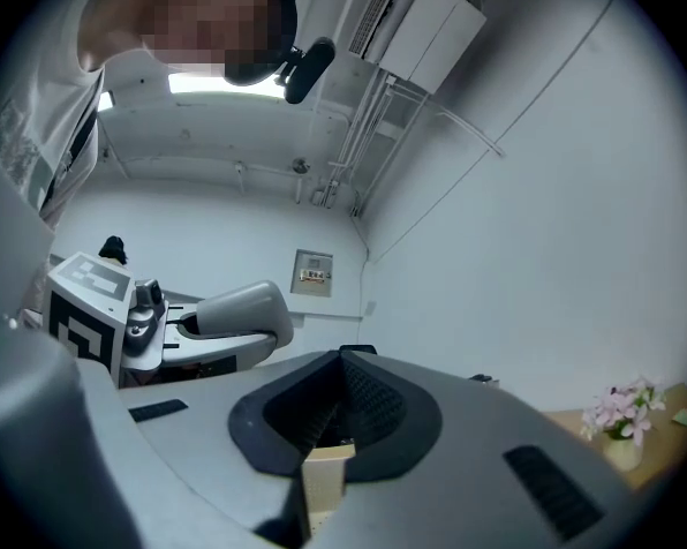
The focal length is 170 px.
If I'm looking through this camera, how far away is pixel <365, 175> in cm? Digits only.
203
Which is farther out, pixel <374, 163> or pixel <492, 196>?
pixel <374, 163>
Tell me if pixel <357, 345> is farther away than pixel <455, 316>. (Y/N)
Y
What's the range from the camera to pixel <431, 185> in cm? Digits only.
124
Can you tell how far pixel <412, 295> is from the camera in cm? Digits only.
137
